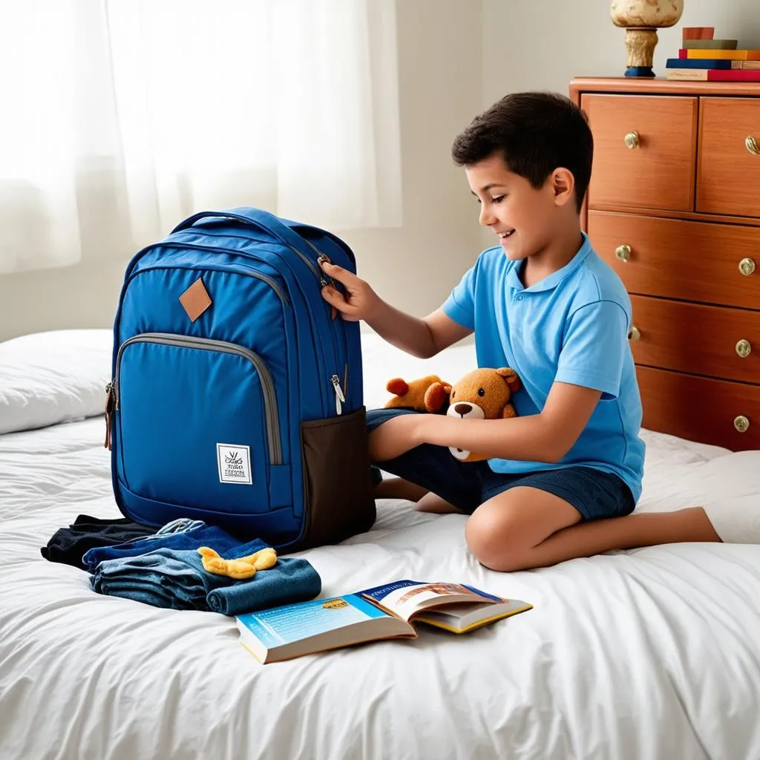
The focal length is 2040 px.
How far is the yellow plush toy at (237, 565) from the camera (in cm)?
267.5
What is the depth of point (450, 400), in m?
2.976
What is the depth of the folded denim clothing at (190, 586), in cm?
266.5
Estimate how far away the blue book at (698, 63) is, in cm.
347.8
